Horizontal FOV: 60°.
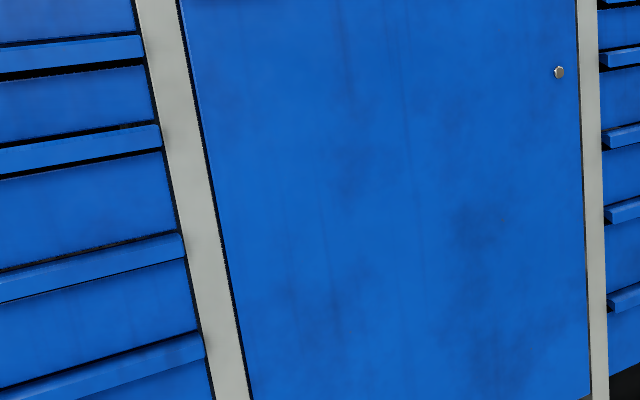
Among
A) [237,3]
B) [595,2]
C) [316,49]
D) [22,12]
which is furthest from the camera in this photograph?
[595,2]

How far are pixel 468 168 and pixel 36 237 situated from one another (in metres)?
0.53

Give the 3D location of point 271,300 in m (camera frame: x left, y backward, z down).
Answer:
(0.058, -0.655, 0.120)

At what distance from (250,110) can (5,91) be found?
23.9 cm

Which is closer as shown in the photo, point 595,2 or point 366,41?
point 366,41

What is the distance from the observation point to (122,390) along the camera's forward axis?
1.979 feet

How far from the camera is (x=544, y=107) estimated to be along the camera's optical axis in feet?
2.57

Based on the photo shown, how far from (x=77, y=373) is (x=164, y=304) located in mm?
110

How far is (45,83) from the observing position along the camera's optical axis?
1.743ft

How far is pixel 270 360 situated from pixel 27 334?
26.7 cm

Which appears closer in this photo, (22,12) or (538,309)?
(22,12)

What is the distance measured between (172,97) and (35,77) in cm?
12.9

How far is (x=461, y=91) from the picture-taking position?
2.369 ft

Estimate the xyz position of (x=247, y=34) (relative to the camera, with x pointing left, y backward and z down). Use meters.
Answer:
(0.079, -0.599, -0.180)

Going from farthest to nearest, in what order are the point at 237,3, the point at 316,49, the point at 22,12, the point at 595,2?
the point at 595,2 → the point at 316,49 → the point at 237,3 → the point at 22,12

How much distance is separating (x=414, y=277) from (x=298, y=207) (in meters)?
0.20

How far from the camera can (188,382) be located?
0.63 meters

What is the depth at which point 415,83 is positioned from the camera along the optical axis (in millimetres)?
692

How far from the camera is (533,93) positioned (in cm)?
77.1

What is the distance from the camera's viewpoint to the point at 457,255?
0.76m

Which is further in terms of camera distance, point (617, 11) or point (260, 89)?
point (617, 11)

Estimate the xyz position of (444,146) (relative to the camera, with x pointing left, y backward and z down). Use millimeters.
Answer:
(-164, -724, -70)

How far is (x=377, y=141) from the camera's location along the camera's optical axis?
0.68 m
